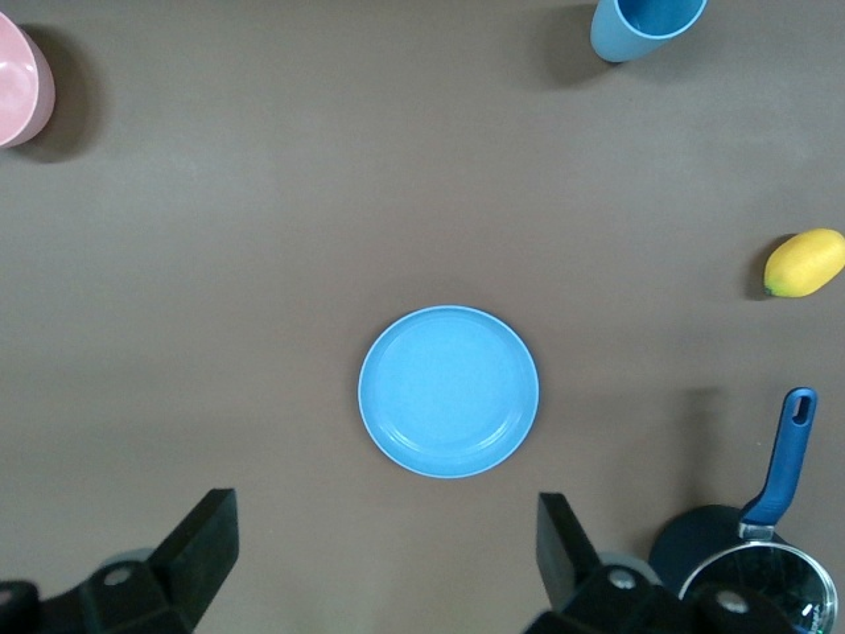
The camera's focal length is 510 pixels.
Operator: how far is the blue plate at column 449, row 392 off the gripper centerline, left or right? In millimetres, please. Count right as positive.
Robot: +42
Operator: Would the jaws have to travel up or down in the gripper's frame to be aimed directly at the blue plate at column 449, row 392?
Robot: down
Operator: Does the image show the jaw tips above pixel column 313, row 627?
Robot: yes
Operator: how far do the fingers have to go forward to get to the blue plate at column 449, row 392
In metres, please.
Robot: 0.410
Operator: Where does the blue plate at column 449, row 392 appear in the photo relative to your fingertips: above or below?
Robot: above
